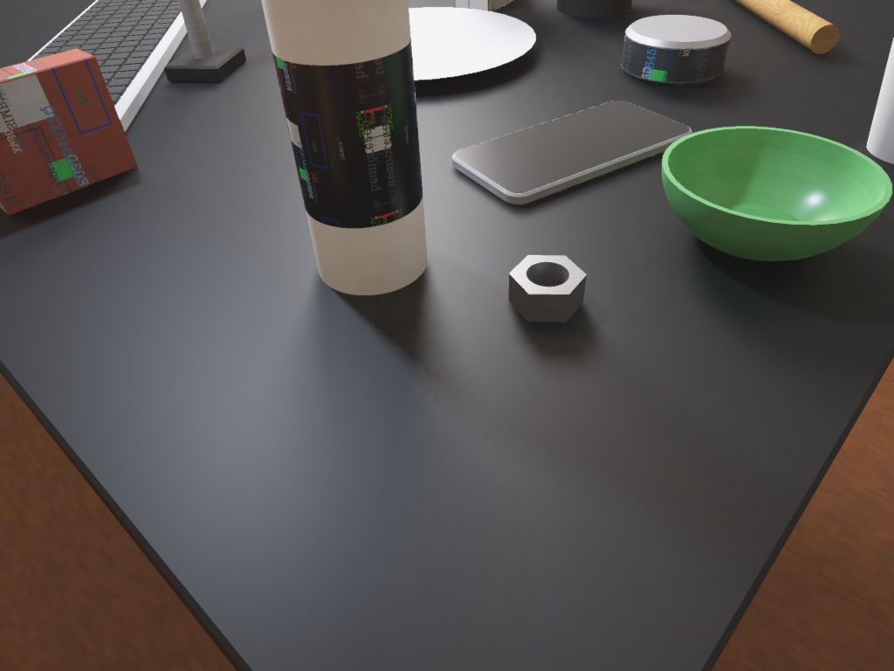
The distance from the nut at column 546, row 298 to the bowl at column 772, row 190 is 6.9 in.
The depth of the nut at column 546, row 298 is 11.7 in.
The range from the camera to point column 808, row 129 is 17.9 in.
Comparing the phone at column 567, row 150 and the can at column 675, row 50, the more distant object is the can.
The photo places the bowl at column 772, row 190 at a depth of 14.6 in.
